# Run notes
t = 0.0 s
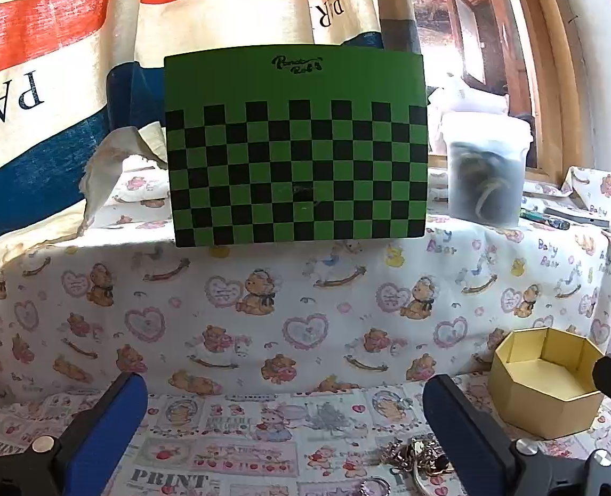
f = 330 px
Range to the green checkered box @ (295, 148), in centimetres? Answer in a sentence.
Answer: I'd estimate 19.8 centimeters.
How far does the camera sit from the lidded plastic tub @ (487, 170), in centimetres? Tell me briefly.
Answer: Close to 25.9 centimeters.
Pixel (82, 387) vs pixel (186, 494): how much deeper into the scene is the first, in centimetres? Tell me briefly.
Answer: Around 9.6 centimeters, I think.
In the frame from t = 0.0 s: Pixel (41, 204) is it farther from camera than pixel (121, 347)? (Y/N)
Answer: N.
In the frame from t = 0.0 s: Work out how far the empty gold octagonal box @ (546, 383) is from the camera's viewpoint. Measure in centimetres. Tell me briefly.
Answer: 23.7 centimeters or so.
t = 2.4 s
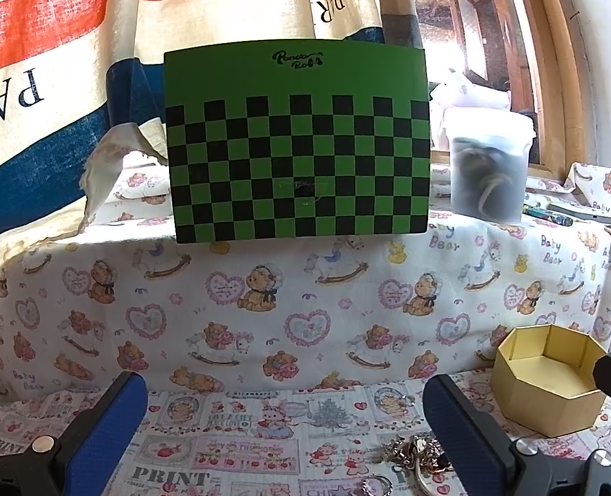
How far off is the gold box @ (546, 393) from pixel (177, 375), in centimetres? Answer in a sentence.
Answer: It comes to 30.4 centimeters.
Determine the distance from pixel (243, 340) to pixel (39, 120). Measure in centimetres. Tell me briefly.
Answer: roughly 25.4 centimeters
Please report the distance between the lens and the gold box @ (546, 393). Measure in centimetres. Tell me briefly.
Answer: Looks like 17.9 centimeters.
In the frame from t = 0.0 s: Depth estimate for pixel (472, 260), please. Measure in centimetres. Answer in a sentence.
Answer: I'd estimate 25.5 centimeters.
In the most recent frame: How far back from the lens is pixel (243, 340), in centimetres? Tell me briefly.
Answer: 25.0 centimeters from the camera.
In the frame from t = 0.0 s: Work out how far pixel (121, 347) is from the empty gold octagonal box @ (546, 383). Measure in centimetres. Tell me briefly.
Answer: Straight line: 40.1 centimeters.
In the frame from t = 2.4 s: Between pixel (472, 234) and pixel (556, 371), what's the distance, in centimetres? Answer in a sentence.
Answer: It comes to 17.9 centimeters.
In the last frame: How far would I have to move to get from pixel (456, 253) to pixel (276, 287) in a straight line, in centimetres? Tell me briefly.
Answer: Roughly 14.8 centimeters in a straight line.
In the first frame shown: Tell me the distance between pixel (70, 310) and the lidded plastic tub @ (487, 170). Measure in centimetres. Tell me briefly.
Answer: Straight line: 39.2 centimeters.
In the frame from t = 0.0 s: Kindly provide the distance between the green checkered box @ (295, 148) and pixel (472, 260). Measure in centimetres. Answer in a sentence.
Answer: It's about 17.4 centimeters.
